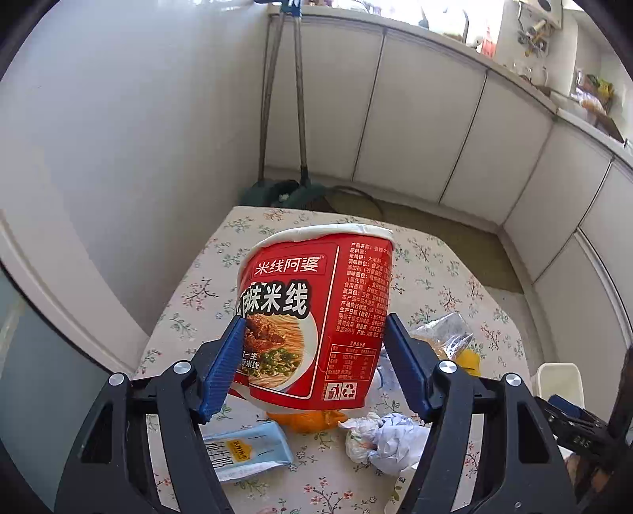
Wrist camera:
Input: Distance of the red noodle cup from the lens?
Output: 3.9 inches
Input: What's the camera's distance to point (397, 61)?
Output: 23.4 inches
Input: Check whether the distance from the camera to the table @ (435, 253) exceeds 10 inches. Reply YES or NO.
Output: YES
